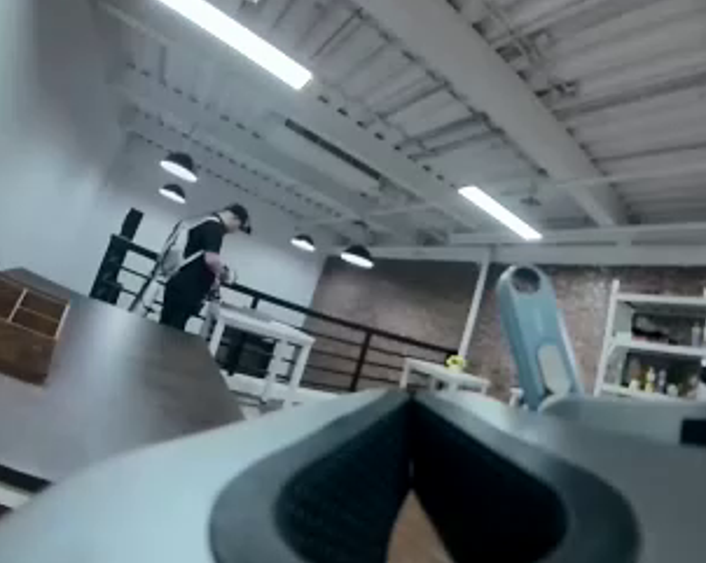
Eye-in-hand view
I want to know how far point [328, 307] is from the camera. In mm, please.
4194mm from the camera.
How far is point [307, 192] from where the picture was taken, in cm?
It's 329.5cm away.
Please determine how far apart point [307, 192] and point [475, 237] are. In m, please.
Approximately 1.638m.
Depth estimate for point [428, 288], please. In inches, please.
134.8in.
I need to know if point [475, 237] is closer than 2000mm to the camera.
no
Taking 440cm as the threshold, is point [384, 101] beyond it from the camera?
no
